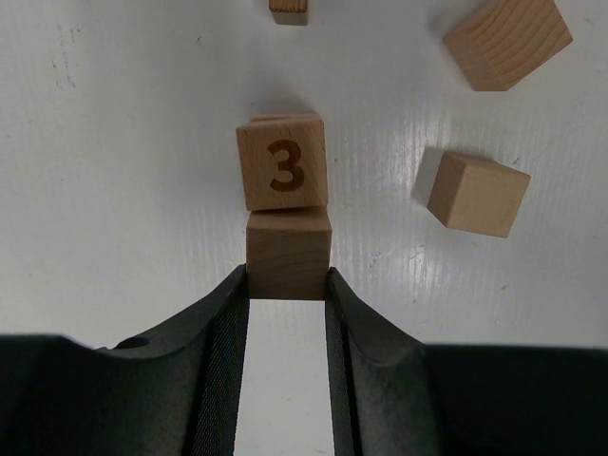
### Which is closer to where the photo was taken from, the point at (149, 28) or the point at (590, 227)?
The point at (149, 28).

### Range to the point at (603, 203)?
19.1 centimeters.

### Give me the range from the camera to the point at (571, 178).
18.7 centimeters.

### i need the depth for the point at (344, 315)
9.4 centimeters.

